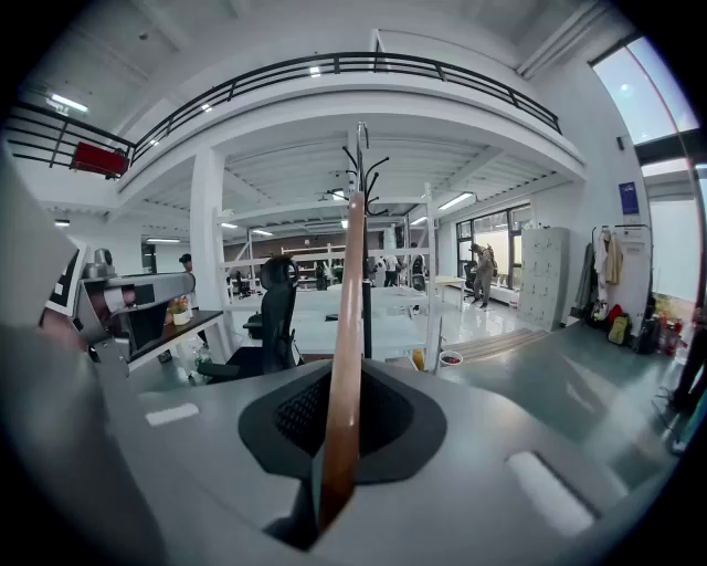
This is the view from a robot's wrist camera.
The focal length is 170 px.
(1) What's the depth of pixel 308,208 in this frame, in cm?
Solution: Relative to the camera, pixel 308,208 sits at a depth of 126.3 centimeters.
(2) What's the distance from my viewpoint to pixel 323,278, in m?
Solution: The z-distance from the camera to pixel 323,278 is 4.517 meters.
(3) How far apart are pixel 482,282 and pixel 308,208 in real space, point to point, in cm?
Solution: distance from pixel 482,282 to pixel 308,208 is roughly 431.5 centimeters
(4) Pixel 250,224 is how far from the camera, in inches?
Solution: From the lens, pixel 250,224 is about 64.6 inches away.
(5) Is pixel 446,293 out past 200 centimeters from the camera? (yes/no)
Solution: Yes.
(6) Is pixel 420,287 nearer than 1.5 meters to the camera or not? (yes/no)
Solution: No.
